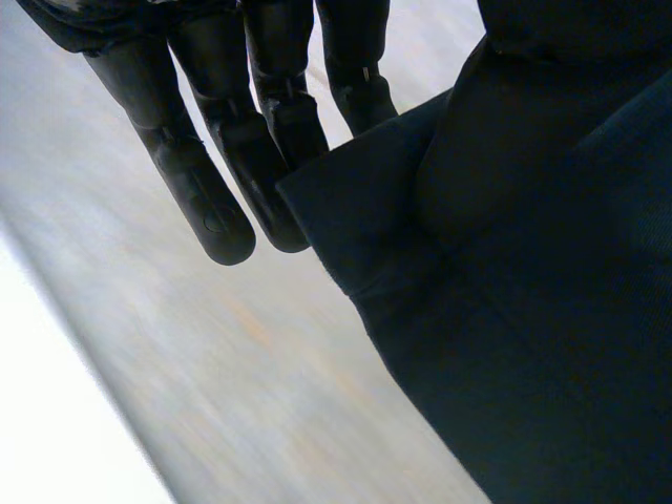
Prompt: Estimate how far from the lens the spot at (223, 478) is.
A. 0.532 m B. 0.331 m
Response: A.

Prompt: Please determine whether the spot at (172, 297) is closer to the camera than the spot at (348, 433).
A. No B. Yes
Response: A.

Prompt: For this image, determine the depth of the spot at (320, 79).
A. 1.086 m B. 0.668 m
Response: B.

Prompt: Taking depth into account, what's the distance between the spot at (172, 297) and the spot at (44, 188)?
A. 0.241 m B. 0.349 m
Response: B.

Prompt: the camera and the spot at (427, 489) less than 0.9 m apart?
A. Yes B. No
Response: A.

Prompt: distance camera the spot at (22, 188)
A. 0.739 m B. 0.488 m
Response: A.

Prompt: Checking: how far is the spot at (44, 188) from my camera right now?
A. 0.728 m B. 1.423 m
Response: A.

